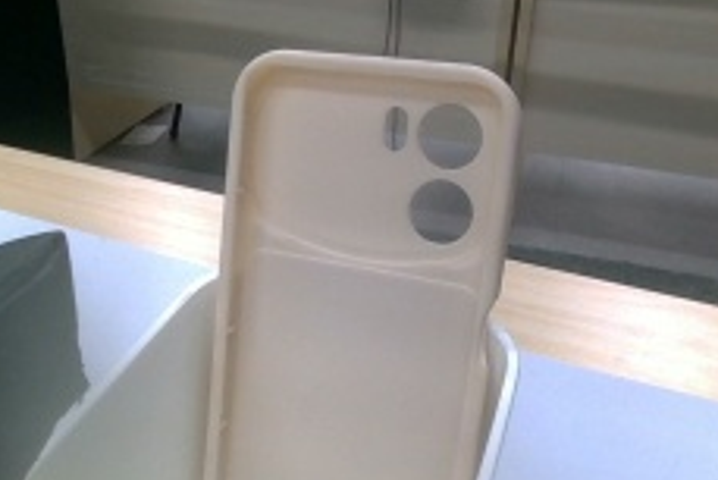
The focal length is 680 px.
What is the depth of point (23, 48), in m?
1.33
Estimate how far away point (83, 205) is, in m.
0.47
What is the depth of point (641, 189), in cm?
148.7
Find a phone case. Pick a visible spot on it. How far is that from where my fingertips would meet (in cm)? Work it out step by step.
Where the fingertips would meet: at (397, 261), depth: about 11.2 cm
Phone case: at (371, 180), depth: about 19.5 cm
Ahead = object depth - fingertip depth = 19.5 - 11.2 = 8.3 cm
Right of the fingertips: about -0.1 cm
Down from the fingertips: about -1.7 cm
Straight-line distance = sqrt(ahead^2 + right^2 + down^2) = sqrt(8.3^2 + (-0.1)^2 + (-1.7)^2) = 8.5 cm
